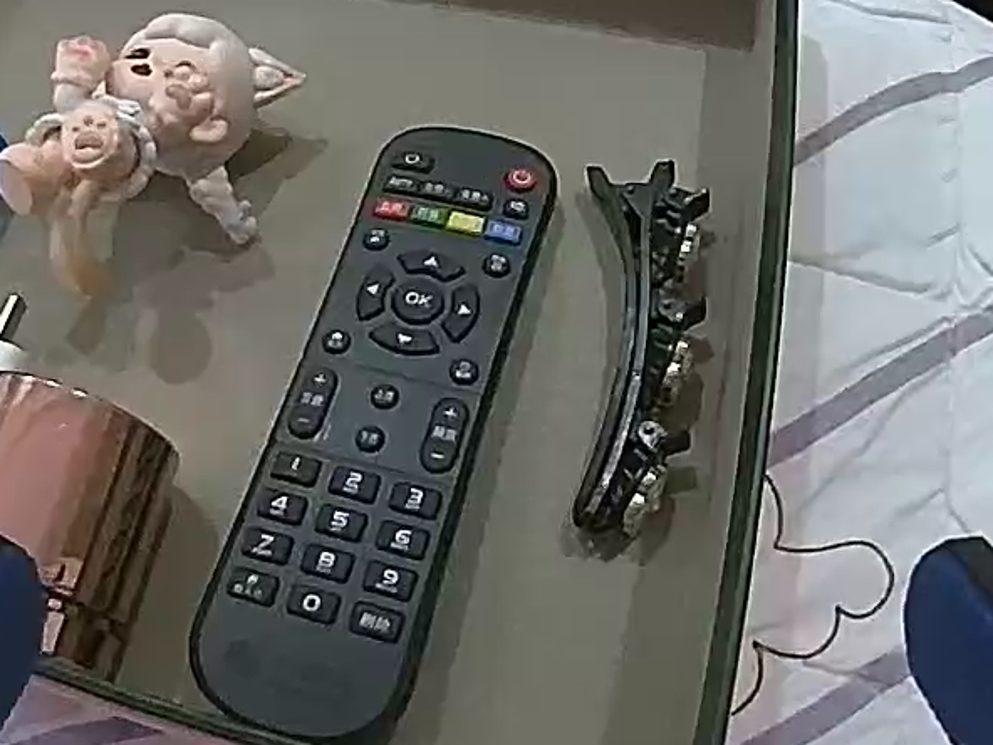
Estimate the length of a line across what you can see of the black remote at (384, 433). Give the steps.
Actual size ≈ 4.2 cm
Opposite edges: (283, 403), (472, 460)
Apparent size = √((472 - 283)² + (460 - 403)²) = 197 px
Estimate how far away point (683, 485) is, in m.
0.219
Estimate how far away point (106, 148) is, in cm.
20.9
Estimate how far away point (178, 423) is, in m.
0.234
